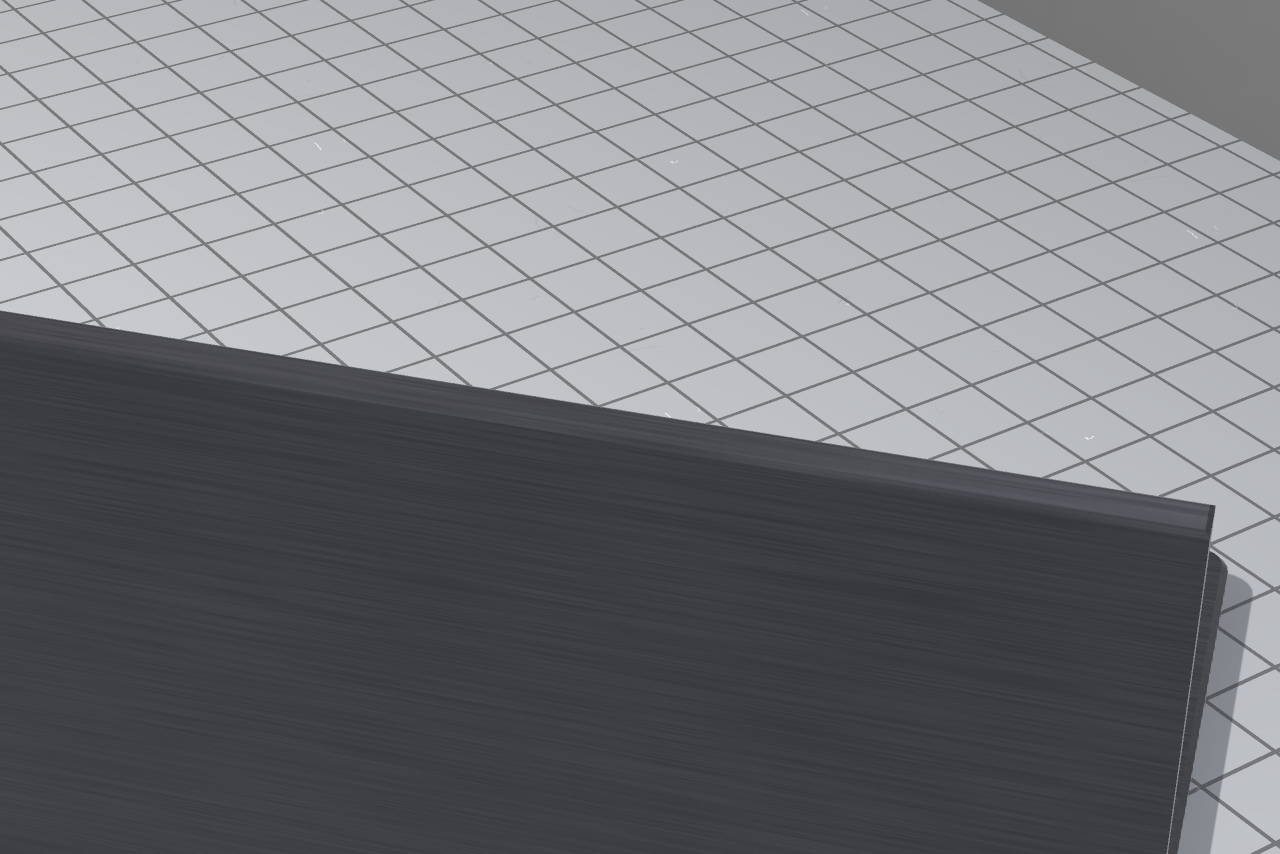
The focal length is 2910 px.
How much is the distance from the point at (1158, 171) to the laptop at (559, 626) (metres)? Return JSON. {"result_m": 0.566}
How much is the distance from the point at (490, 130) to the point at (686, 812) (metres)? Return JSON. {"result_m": 0.528}
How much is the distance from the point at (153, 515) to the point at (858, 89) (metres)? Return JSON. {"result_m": 0.604}
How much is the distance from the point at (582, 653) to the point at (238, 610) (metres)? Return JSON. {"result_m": 0.076}
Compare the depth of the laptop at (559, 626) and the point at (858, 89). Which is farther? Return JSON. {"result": "point at (858, 89)"}
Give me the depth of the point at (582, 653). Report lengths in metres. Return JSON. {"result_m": 0.591}
